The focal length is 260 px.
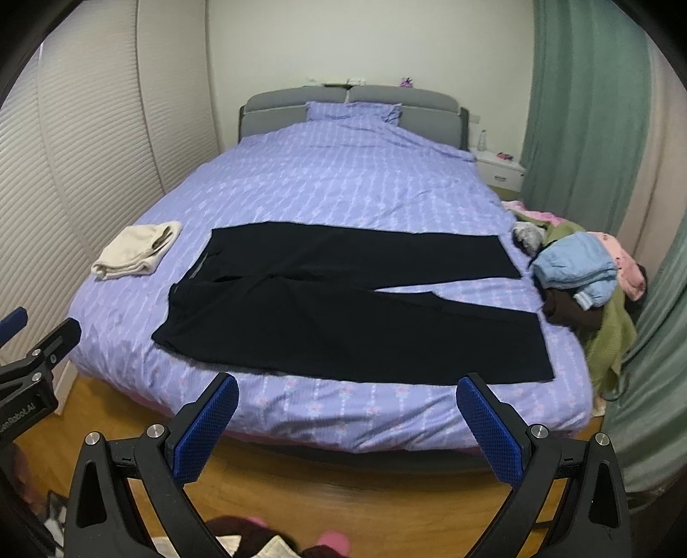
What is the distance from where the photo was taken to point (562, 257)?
1.772 feet

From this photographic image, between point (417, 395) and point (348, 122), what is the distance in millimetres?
1713

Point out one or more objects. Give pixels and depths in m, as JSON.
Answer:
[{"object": "folded cream garment", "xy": [138, 251], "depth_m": 0.676}]

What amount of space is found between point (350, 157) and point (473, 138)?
144.4cm

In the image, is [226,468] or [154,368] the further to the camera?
[226,468]

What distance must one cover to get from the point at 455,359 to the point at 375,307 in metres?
0.200

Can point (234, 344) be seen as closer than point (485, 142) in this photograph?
Yes

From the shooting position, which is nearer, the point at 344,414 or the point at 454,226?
the point at 344,414

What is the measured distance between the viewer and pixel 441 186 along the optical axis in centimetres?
101.8

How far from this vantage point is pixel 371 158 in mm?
1264

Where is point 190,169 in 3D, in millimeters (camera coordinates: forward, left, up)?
(1926, 1439, 1150)

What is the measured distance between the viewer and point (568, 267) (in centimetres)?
51.9

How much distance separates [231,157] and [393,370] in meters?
1.618

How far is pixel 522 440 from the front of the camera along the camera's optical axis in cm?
6.4

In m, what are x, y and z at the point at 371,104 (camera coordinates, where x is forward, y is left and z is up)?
(1.601, -0.180, 1.421)

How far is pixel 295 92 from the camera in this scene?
5.542 ft

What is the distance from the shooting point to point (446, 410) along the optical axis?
42.8 cm

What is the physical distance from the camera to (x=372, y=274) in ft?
2.096
